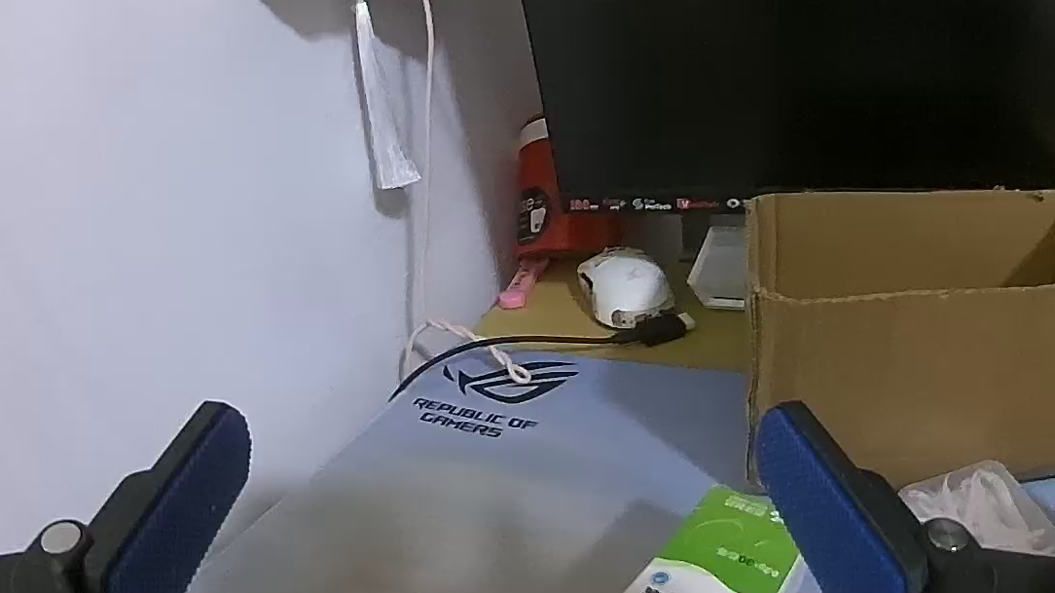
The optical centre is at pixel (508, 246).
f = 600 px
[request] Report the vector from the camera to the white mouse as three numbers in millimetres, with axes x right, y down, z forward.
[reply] (93, 39, 442)
